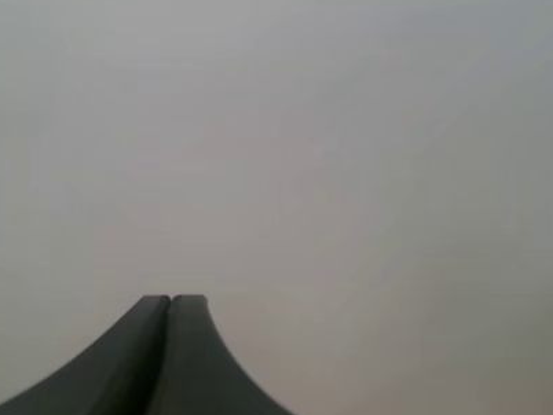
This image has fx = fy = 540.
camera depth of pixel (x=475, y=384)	53.0 cm
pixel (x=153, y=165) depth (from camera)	35.0 cm
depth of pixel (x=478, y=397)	54.6 cm
